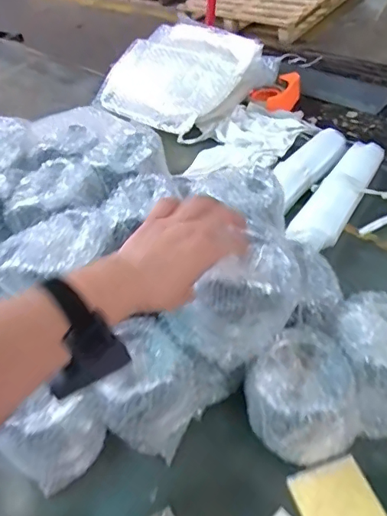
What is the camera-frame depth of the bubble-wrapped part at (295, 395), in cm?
56.2
